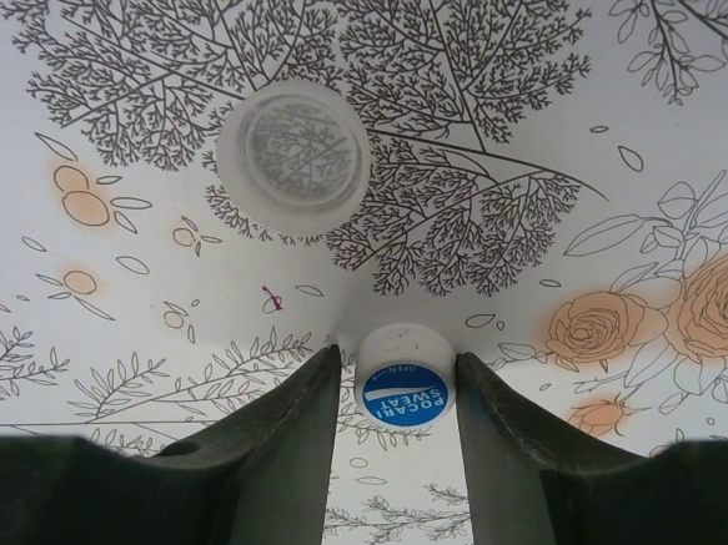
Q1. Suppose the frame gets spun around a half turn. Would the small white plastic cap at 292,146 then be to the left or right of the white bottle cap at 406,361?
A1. Right

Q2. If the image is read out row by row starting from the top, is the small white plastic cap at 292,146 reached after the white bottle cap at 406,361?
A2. No

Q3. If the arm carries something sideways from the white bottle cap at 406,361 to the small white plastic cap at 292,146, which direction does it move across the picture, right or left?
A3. Left

